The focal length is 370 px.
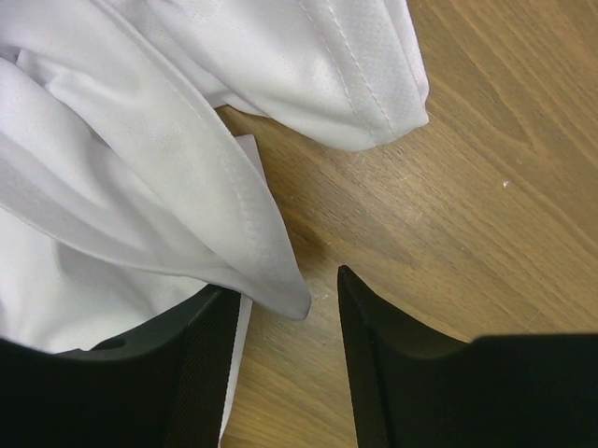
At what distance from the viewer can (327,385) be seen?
0.185m

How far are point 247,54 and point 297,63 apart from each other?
0.015 metres

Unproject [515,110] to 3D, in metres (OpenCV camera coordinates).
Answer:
(0.092, -0.049, 0.155)

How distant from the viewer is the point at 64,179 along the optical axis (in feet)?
0.372

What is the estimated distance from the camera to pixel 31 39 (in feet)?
0.361

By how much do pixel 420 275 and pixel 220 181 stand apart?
0.105 m

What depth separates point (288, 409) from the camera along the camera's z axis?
7.37 inches

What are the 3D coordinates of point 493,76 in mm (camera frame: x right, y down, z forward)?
(80, -62, 151)

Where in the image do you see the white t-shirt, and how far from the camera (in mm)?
(141,141), 117 mm

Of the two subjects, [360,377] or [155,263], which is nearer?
[360,377]

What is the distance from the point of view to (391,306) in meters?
0.100

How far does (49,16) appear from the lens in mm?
109

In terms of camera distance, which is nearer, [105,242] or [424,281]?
[105,242]

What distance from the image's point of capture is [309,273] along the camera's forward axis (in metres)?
0.168

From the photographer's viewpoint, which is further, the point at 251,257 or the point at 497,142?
the point at 497,142

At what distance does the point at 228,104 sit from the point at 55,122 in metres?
0.058

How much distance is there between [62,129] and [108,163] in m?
0.016

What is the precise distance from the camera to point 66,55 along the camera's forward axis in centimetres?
11.2
